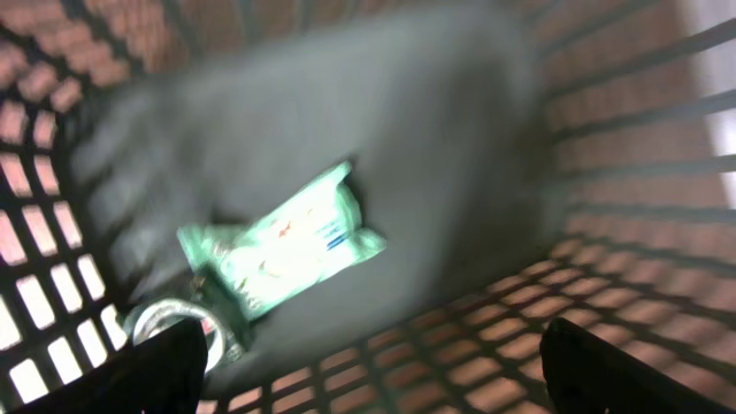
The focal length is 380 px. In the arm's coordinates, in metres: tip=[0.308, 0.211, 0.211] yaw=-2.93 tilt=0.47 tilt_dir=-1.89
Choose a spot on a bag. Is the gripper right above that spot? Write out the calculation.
Bag: at (269, 258)
Going straight down, the gripper lands at: (307, 241)
Offset right in the picture ≈ -0.026 m
Offset up in the picture ≈ -0.011 m
Picture right, in the arm's axes = (cos(yaw), sin(yaw)) = (cos(-2.93), sin(-2.93)) = (-0.978, -0.210)
Picture up, in the arm's axes = (-sin(yaw), cos(yaw)) = (0.210, -0.978)
Move = offset right × picture right + offset up × picture up = -0.026 × (-0.978, -0.210) + (-0.011) × (0.210, -0.978) = (0.023, 0.016) m
Goal = tip + move = (0.308, 0.211) + (0.023, 0.016) = (0.331, 0.227) m
Distance to move = √(0.023² + 0.016²) = 0.028 m
Lined up (within 0.02 m)? 0.028 ≥ 0.02, so no
